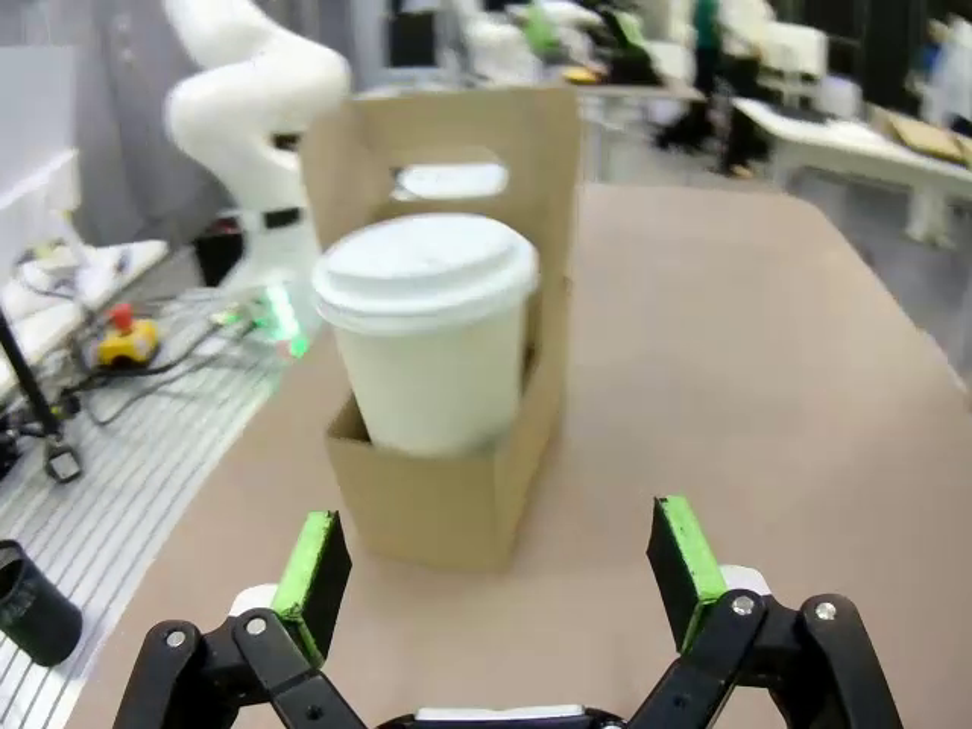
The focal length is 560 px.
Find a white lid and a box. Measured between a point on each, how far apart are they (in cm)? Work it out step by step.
White lid: pixel (410, 274), depth ≈ 19.1 cm
Box: pixel (436, 512), depth ≈ 26.3 cm
Gap in the image plane ≈ 10.2 cm
Depth gap = 26.3 − 19.1 = 7.2 cm
Total distance = √(gap in the image plane² + depth gap²) = √(10.2² + 7.2²) = 12.5 cm
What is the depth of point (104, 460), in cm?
60.3
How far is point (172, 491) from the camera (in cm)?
55.6
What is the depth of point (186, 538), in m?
0.316
